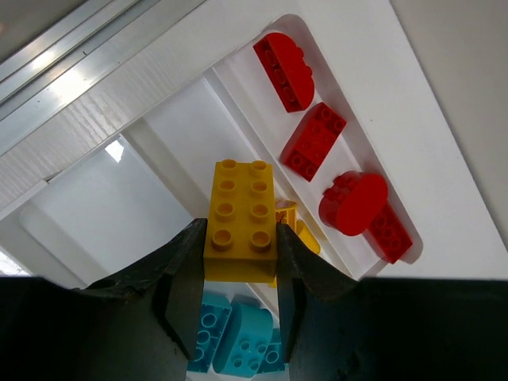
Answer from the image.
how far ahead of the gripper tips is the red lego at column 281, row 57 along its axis about 5.8 inches
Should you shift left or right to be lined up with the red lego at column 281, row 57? right
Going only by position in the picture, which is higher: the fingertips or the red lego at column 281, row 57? the red lego at column 281, row 57
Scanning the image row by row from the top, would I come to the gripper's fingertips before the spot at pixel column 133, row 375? yes
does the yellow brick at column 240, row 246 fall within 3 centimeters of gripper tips yes
